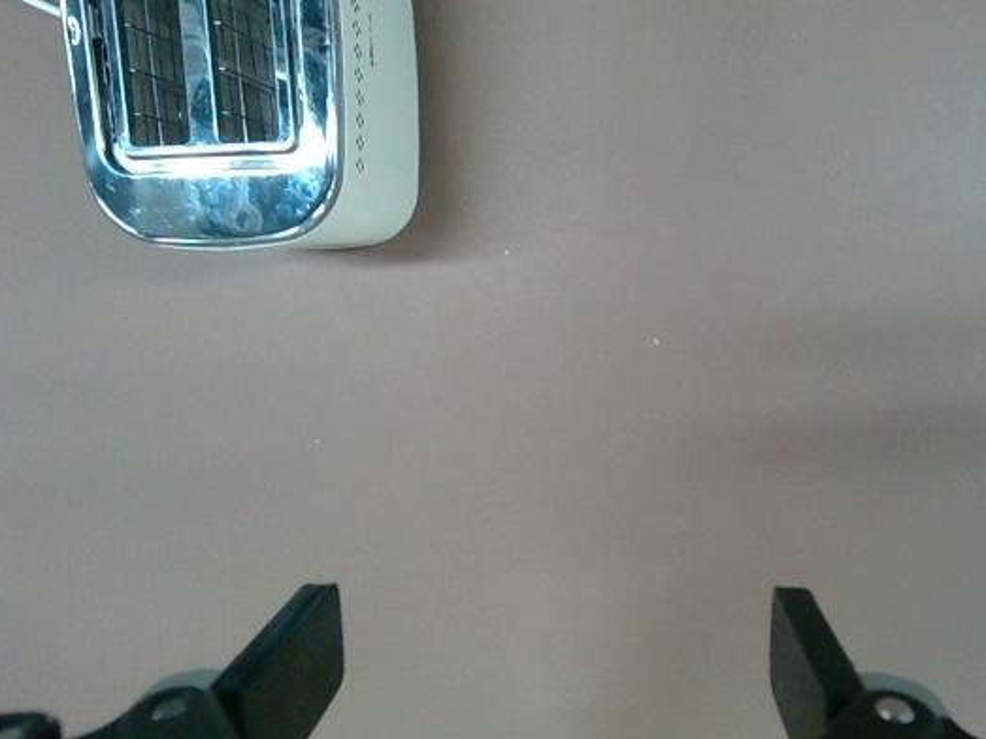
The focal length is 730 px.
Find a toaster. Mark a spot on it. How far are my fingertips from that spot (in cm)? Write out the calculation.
Where the fingertips would meet: at (555, 631), depth ≈ 16.4 cm
Toaster: at (229, 65), depth ≈ 42.0 cm
Forward = object depth - fingertip depth = 42.0 - 16.4 = 25.6 cm
Right of the fingertips ≈ -20.6 cm
Down from the fingertips ≈ -23.0 cm
Distance = √(forward² + right² + down²) = √(25.6² + (-20.6)² + (-23.0)²) = 40.1 cm
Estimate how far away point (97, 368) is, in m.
0.615
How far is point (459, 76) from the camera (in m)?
0.570
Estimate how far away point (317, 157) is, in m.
0.408
